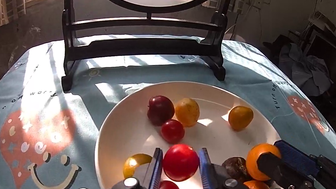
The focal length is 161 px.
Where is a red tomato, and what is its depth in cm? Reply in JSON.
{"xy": [180, 165], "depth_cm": 11.5}
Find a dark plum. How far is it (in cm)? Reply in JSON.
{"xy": [160, 109], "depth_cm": 21.4}
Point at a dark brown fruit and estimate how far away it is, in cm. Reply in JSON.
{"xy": [234, 168], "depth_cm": 17.2}
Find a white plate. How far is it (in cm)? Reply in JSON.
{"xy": [117, 123], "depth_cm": 19.6}
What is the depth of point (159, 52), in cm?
34.7
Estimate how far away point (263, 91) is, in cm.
35.5
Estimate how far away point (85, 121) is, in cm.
20.7
